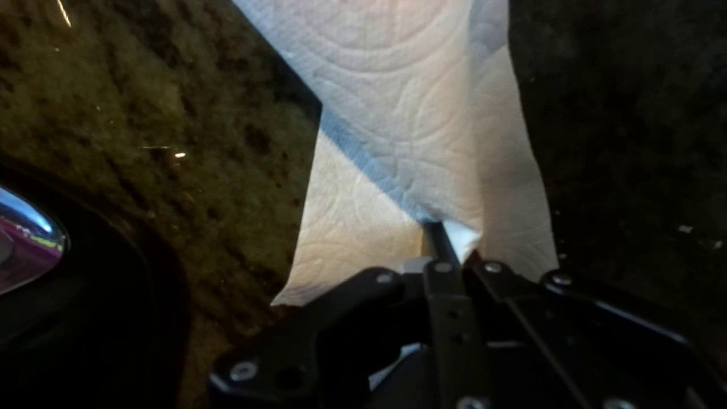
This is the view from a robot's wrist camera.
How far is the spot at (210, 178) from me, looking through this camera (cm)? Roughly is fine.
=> 18 centimeters
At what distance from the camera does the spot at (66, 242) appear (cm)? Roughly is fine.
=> 15 centimeters
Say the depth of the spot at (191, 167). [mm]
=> 183 millimeters
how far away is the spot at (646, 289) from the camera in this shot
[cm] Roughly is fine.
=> 17 centimeters
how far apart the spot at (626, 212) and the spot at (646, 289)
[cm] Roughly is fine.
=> 3 centimeters
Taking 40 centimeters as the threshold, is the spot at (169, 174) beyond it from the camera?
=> no
